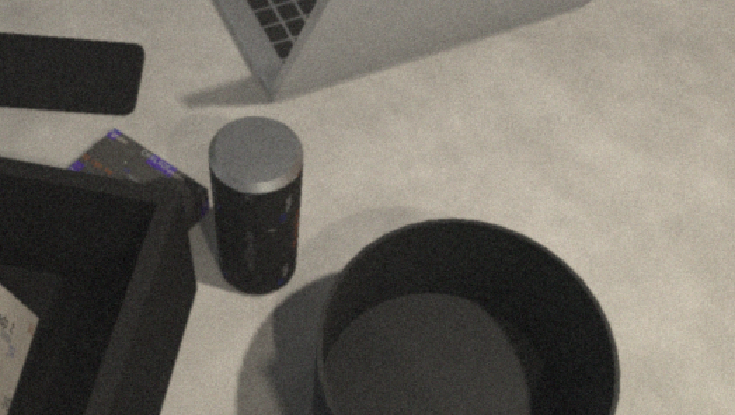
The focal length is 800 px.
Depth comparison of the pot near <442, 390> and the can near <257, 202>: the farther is the pot.
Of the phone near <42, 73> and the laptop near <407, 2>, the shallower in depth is the laptop.
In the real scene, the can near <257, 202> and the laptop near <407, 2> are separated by 167 mm, point to point.
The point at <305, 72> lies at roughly 583 mm from the camera.
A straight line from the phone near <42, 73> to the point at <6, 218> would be 179 mm long.
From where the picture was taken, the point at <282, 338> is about 532 mm away.
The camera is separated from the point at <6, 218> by 480 mm.
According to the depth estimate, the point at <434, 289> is 553 mm from the camera.
